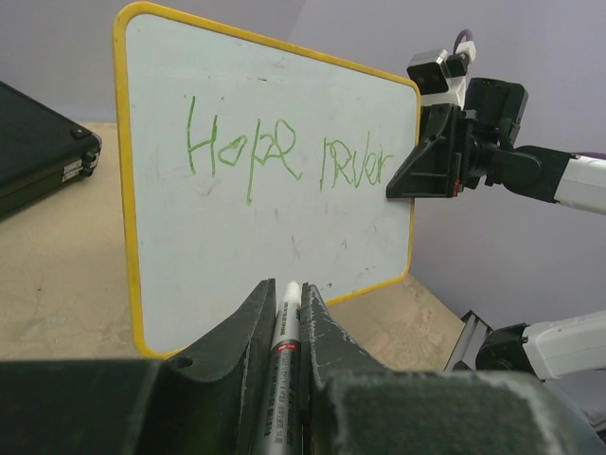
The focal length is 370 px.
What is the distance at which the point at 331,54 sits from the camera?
86.0 cm

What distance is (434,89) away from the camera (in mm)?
418

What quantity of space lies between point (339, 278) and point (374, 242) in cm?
5.7

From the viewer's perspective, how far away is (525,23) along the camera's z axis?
64.6 centimetres

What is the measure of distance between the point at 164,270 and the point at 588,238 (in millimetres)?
728

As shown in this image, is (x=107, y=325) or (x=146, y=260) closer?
(x=146, y=260)

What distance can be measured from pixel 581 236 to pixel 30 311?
0.82 meters

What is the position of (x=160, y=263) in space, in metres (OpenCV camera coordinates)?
(-0.091, 0.020, 0.226)

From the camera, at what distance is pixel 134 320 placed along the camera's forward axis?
0.22 metres

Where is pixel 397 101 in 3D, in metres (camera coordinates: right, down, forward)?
(0.088, -0.128, 0.367)

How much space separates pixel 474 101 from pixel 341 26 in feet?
1.68

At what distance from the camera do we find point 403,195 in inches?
15.02

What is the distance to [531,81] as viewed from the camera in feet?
2.15

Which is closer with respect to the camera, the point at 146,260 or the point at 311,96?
the point at 146,260

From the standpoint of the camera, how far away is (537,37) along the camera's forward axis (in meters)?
0.64

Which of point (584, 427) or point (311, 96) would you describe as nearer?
point (311, 96)

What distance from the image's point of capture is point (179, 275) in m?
0.23
